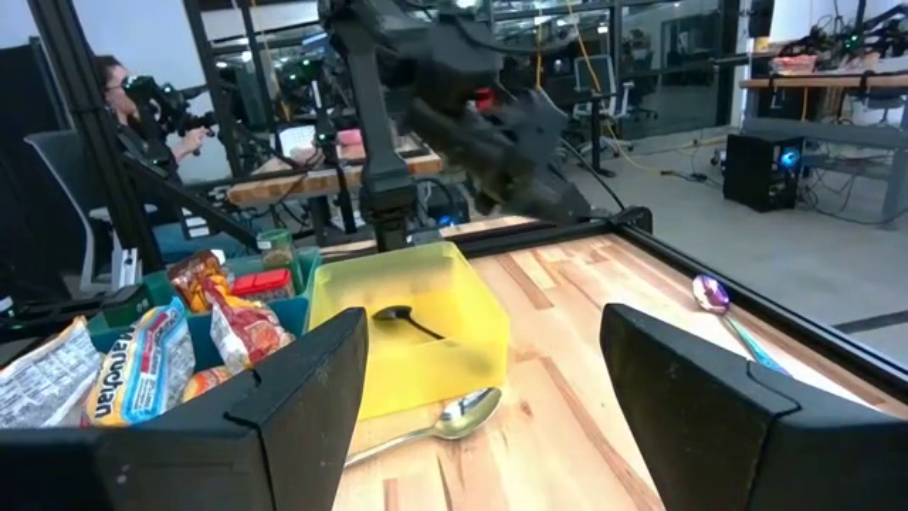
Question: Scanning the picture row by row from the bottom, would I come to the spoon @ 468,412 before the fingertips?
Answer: yes

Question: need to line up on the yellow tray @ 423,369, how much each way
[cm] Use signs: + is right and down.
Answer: [-3.5, 18.4]

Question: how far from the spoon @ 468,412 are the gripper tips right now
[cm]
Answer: 29.6

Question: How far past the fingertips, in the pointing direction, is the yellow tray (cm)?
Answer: 25.5

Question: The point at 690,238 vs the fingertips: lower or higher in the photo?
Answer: higher

